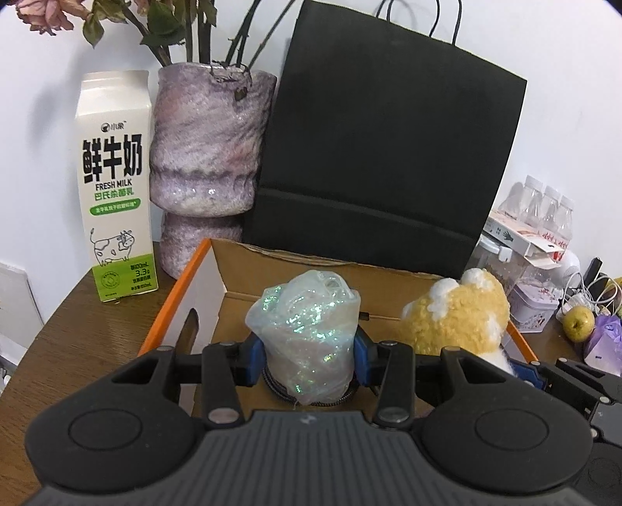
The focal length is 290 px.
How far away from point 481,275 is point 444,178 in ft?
0.429

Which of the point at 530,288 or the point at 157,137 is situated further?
the point at 530,288

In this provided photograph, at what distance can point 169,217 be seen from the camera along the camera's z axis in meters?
0.284

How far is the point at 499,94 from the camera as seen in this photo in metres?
0.210

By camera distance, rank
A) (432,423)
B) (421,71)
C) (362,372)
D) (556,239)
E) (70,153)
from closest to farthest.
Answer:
(432,423) < (362,372) < (421,71) < (70,153) < (556,239)

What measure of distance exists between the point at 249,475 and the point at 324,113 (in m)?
0.261

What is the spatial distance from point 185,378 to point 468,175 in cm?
29.5

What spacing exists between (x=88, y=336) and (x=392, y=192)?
330 mm

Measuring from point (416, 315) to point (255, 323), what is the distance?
0.088m

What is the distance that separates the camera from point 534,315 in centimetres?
34.0

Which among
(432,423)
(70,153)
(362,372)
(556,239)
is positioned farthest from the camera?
(556,239)

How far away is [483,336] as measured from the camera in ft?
0.428

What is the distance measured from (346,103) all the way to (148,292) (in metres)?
0.281

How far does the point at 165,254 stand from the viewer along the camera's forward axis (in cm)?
30.2

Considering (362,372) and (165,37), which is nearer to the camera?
(362,372)

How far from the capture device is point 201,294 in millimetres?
243

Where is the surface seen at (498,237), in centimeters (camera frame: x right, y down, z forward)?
(23.9, -2.8, 31.0)

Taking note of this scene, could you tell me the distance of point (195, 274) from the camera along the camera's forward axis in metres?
0.232

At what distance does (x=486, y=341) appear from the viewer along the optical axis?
13.0cm

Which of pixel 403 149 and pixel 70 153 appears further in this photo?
pixel 70 153

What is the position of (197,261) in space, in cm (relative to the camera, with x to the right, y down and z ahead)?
(-9.7, 0.2, 23.8)

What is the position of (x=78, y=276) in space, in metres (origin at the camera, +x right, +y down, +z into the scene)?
(-0.444, 0.033, 0.428)

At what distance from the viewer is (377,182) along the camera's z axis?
0.269 metres
